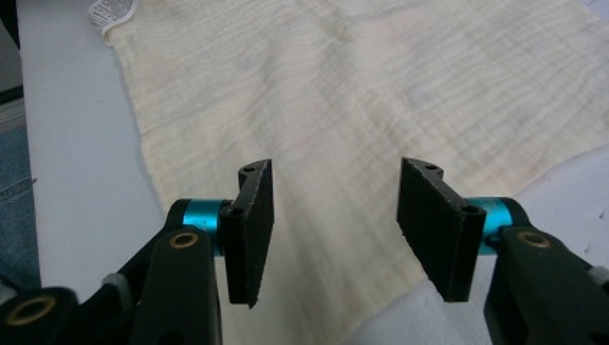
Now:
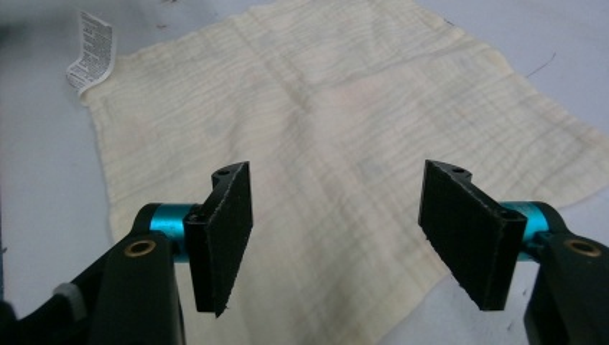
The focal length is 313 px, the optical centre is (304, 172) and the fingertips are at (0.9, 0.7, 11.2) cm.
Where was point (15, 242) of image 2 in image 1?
[45, 174]
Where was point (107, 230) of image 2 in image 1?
[138, 158]
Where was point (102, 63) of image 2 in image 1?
[125, 3]
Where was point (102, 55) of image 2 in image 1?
out of view
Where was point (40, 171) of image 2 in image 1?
[67, 107]
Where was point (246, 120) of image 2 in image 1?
[280, 51]
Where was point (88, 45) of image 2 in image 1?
out of view
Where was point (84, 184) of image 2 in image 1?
[112, 117]
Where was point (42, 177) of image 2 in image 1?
[69, 112]
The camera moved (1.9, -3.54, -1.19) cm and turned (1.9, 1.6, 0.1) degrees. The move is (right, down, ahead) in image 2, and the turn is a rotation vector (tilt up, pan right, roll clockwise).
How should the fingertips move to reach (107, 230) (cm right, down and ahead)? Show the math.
Same point in image 1: (138, 158)
Lens distortion: small
Corrected for the turn = (138, 158) rotated by (-1.9, -1.6, -0.1) degrees = (127, 169)
Shift in y = 169 - 230 = -61 px
Pixels from centre = 169 - 172 = -3 px
Depth = (focal length × move down - pixels from centre × move ahead) / shift = (313 × (-3.54) - (-3) × (-1.19)) / (-61) = (-1108.02 - 3.57) / (-61) = -1111.59 / (-61) = 18.2 cm
Right of the camera = (x - centre x) × depth / focal length = (107 - 304) × 18.2 / 313 = -11.5 cm
Down from the camera = (y - centre y) × depth / focal length = (230 - 172) × 18.2 / 313 = 3.4 cm
From the fingertips = (right, down, depth) - fingertips = (-11.5, 3.4, 18.2) - (0.9, 0.7, 11.2) = (-12.4, 2.7, 7.0) cm
Would closing now pinch that exact spot? no
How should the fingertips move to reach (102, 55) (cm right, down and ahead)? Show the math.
Same point in image 1: out of view, so can't triangulate
Depth ≈ 24.9 cm
Right of the camera ≈ -16.2 cm
Down from the camera ≈ -9.4 cm
From the fingertips = (right, down, depth) - fingertips = (-16.2, -9.4, 24.9) - (0.9, 0.7, 11.2) = (-17.1, -10.1, 13.7) cm
Would closing now pinch that exact spot? no
